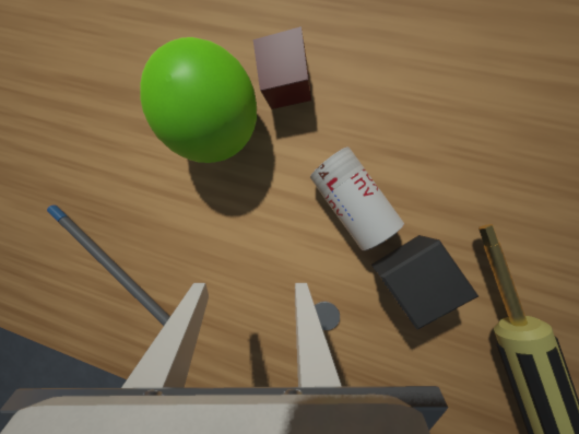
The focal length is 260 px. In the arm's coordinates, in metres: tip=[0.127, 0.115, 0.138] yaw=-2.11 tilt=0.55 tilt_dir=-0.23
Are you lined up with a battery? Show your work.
Battery: at (356, 199)
Spot straight below the gripper: (275, 266)
Error right in the picture ≈ 0.048 m
Error up in the picture ≈ 0.041 m
Picture right, in the arm's axes = (cos(yaw), sin(yaw)) = (cos(-2.11), sin(-2.11)) = (-0.513, -0.858)
Picture up, in the arm's axes = (-sin(yaw), cos(yaw)) = (0.858, -0.513)
Move = error right × picture right + error up × picture up = 0.048 × (-0.513, -0.858) + 0.041 × (0.858, -0.513) = (0.011, -0.062) m
New position = tip + move = (0.127, 0.115) + (0.011, -0.062) = (0.138, 0.053) m
Length of the move = √(0.011² + (-0.062)²) = 0.063 m
Lined up (within 0.02 m)? 0.063 ≥ 0.02, so no
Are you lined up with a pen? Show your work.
Pen: at (109, 265)
Spot straight below the gripper: (275, 266)
Error right in the picture ≈ -0.116 m
Error up in the picture ≈ -0.002 m
Picture right, in the arm's axes = (cos(yaw), sin(yaw)) = (cos(-2.11), sin(-2.11)) = (-0.513, -0.858)
Picture up, in the arm's axes = (-sin(yaw), cos(yaw)) = (0.858, -0.513)
Move = error right × picture right + error up × picture up = -0.116 × (-0.513, -0.858) + (-0.002) × (0.858, -0.513) = (0.058, 0.101) m
New position = tip + move = (0.127, 0.115) + (0.058, 0.101) = (0.185, 0.216) m
Length of the move = √(0.058² + 0.101²) = 0.116 m
Lined up (within 0.02 m)? 0.116 ≥ 0.02, so no
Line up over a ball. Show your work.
Ball: at (198, 100)
Spot straight below the gripper: (275, 266)
Error right in the picture ≈ -0.021 m
Error up in the picture ≈ 0.082 m
Picture right, in the arm's axes = (cos(yaw), sin(yaw)) = (cos(-2.11), sin(-2.11)) = (-0.513, -0.858)
Picture up, in the arm's axes = (-sin(yaw), cos(yaw)) = (0.858, -0.513)
Move = error right × picture right + error up × picture up = -0.021 × (-0.513, -0.858) + 0.082 × (0.858, -0.513) = (0.081, -0.024) m
New position = tip + move = (0.127, 0.115) + (0.081, -0.024) = (0.208, 0.091) m
Length of the move = √(0.081² + (-0.024)²) = 0.084 m
Lined up already (within 0.02 m)? 0.084 ≥ 0.02, so no
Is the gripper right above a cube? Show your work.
Cube: at (283, 68)
Spot straight below the gripper: (275, 266)
Error right in the picture ≈ 0.011 m
Error up in the picture ≈ 0.107 m
Picture right, in the arm's axes = (cos(yaw), sin(yaw)) = (cos(-2.11), sin(-2.11)) = (-0.513, -0.858)
Picture up, in the arm's axes = (-sin(yaw), cos(yaw)) = (0.858, -0.513)
Move = error right × picture right + error up × picture up = 0.011 × (-0.513, -0.858) + 0.107 × (0.858, -0.513) = (0.086, -0.064) m
New position = tip + move = (0.127, 0.115) + (0.086, -0.064) = (0.213, 0.051) m
Length of the move = √(0.086² + (-0.064)²) = 0.107 m
Lined up (within 0.02 m)? 0.107 ≥ 0.02, so no
